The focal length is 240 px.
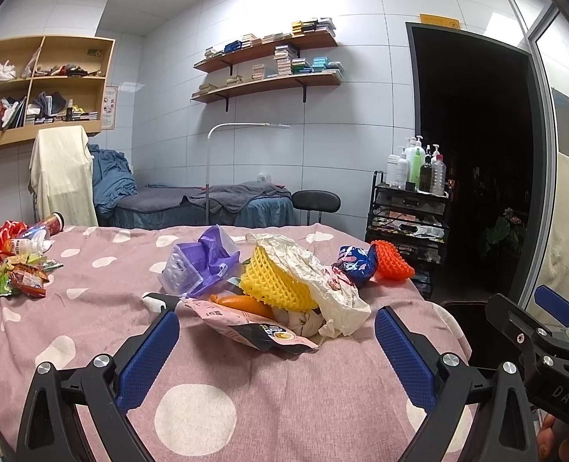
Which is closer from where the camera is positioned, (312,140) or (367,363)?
(367,363)

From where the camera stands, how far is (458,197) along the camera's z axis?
2.541m

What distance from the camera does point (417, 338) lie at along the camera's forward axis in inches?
3.12

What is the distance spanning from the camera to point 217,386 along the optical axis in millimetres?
165

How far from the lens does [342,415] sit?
130 mm

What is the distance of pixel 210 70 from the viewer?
5.780ft

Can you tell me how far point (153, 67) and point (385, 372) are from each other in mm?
3372

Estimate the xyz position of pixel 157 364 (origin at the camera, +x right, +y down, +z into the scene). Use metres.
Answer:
(-0.053, 0.055, 0.079)

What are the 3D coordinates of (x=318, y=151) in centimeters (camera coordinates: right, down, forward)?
(22.7, -53.5, 155.6)

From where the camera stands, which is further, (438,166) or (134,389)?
(438,166)

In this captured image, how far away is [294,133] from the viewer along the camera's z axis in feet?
5.244

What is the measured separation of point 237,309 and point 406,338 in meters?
0.220

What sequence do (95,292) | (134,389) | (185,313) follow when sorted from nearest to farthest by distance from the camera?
(134,389) < (185,313) < (95,292)

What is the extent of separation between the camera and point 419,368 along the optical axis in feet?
0.215

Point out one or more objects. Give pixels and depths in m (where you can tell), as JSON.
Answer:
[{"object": "yellow foam net", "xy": [277, 280]}, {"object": "crumpled white paper bag", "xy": [317, 276], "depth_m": 0.261}, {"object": "blue wrapper", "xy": [356, 262], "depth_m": 0.320}, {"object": "flat pink snack packet", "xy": [253, 327], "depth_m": 0.185}, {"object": "orange-red foam net", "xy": [392, 260]}, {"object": "purple plastic bag", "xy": [202, 264], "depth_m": 0.369}]

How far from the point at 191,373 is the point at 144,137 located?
3042mm

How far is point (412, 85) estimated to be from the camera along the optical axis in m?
1.157

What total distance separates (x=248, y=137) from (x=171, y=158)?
1003 mm
